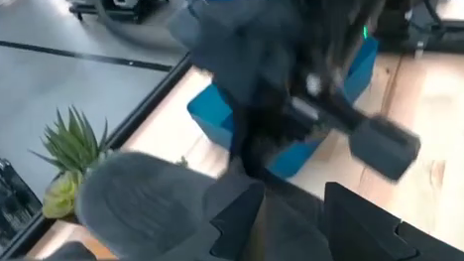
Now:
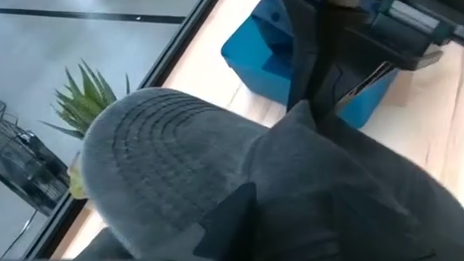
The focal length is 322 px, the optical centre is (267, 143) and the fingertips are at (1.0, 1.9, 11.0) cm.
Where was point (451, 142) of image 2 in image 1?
[358, 191]
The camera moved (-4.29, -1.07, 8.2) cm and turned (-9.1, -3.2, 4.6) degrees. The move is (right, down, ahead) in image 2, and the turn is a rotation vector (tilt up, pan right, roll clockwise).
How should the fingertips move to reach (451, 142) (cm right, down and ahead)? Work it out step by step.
In image 1: (358, 191)
Lens distortion: small
With the camera's turn undone = (358, 191) rotated by (9.1, 3.2, -4.6) degrees = (378, 132)
Shift in x = 378 - 451 = -73 px
Pixels from centre = 378 - 267 = 111 px
Depth = (focal length * move right - pixels from centre * move ahead) / shift = (322 * (-4.29) - 111 * 8.2) / (-73) = (-1381.38 - 910.2) / (-73) = -2291.58 / (-73) = 31.4 cm
Right of the camera: about 18.1 cm
Down from the camera: about -0.1 cm
From the fingertips = (right, down, depth) - fingertips = (18.1, -0.1, 31.4) - (1.0, 1.9, 11.0) = (17.1, -2.0, 20.4) cm
Would closing now pinch that exact spot? no
